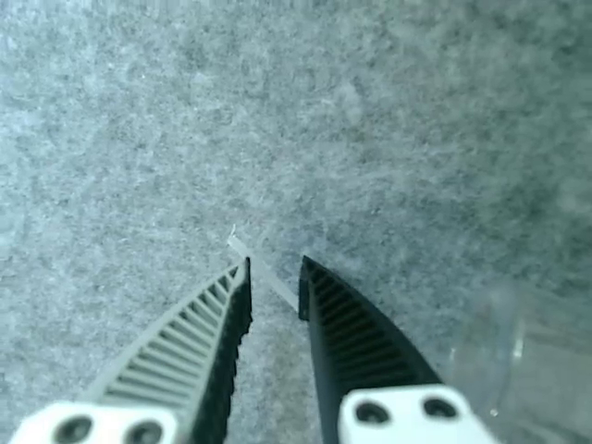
Of the two, the point at (x=474, y=180) and the point at (x=119, y=296), which is closest to the camera? The point at (x=474, y=180).
Of the two, the point at (x=584, y=422) and the point at (x=84, y=120), which is closest to the camera? The point at (x=584, y=422).
What depth would a depth sensor at the camera report for the point at (x=431, y=253)? 13.2 centimetres.
From this vantage point, how far off is the point at (x=191, y=95)? 14.2 centimetres.
how far away is the point at (x=363, y=230) from the camera in this shot 13.5 centimetres.
If you measured straight from the point at (x=474, y=180) to the point at (x=431, y=253) with a ruler, what would you get? 2.6 centimetres.
Using depth, how far is the point at (x=584, y=422) from the point at (x=84, y=120)? 19.3 centimetres.
